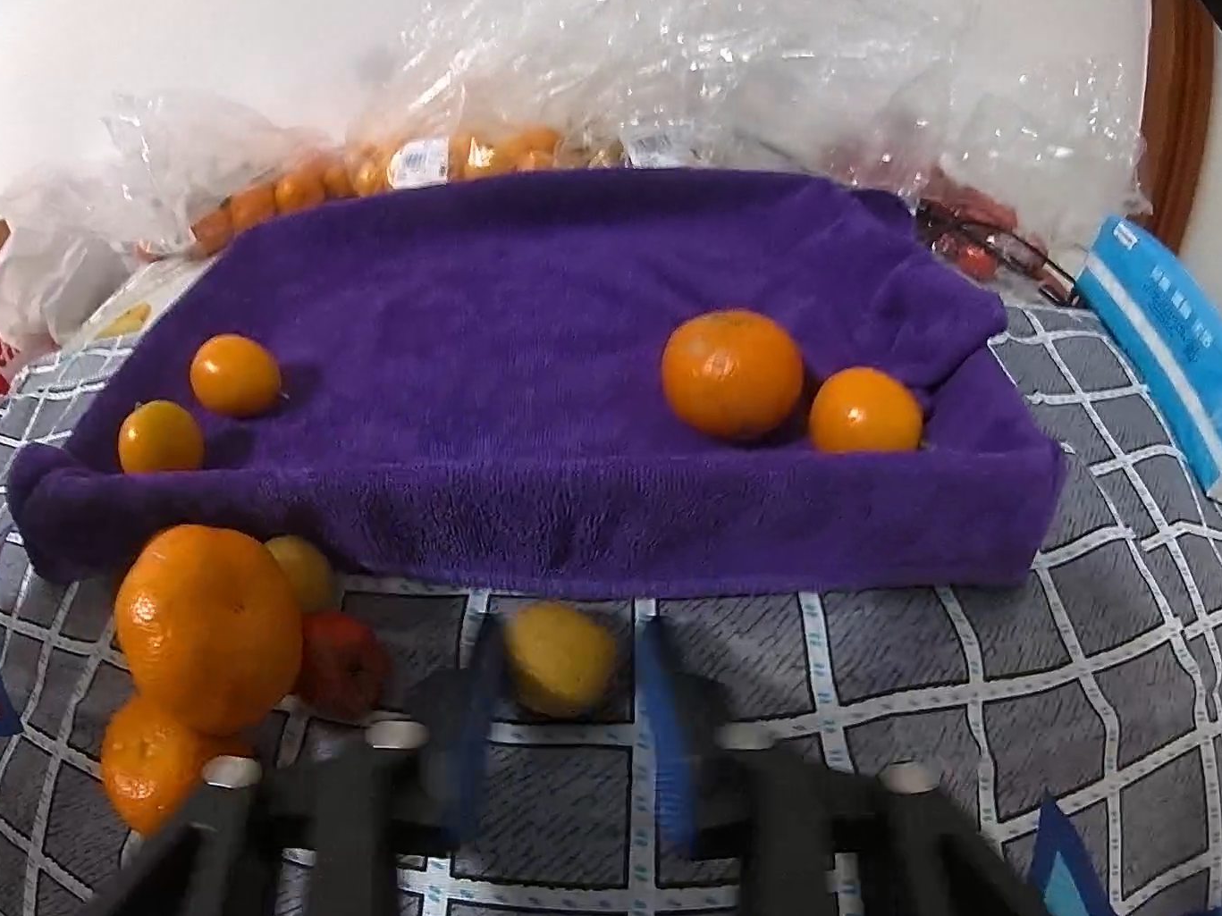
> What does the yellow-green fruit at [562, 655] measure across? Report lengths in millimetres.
Around 22 millimetres across.
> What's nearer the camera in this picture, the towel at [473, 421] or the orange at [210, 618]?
It's the orange.
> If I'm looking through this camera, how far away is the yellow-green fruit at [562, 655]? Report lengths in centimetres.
I'd say 10.5 centimetres.
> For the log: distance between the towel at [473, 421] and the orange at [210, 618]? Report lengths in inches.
Approximately 4.2 inches.
